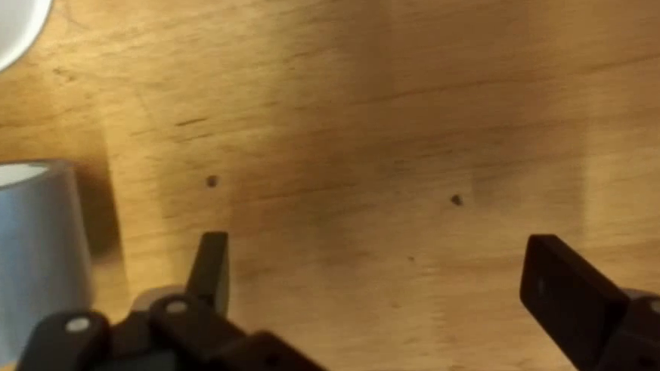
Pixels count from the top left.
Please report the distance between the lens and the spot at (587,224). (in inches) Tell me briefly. The distance from the camera to the spot at (587,224) is 8.5 in.
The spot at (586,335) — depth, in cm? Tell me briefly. From the lens, the spot at (586,335) is about 13.7 cm away.
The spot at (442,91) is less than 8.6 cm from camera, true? no
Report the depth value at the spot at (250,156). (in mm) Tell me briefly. From the lens, the spot at (250,156) is about 207 mm away.
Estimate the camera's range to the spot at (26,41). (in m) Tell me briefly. The spot at (26,41) appears at a camera distance of 0.190 m.
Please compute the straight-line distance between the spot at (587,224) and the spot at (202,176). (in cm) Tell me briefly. Straight-line distance, the spot at (587,224) to the spot at (202,176): 14.4 cm.
